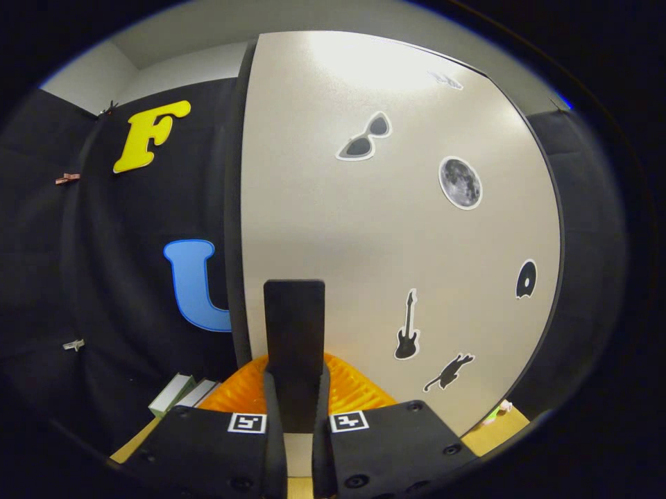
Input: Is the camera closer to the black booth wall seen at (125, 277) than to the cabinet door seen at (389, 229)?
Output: no
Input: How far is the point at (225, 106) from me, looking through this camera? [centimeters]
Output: approximately 56 centimeters
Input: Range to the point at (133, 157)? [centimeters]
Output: approximately 50 centimeters
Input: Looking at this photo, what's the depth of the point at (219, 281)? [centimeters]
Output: approximately 58 centimeters
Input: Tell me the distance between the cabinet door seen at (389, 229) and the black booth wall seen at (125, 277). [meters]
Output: approximately 0.78 meters
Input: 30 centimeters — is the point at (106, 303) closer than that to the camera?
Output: no
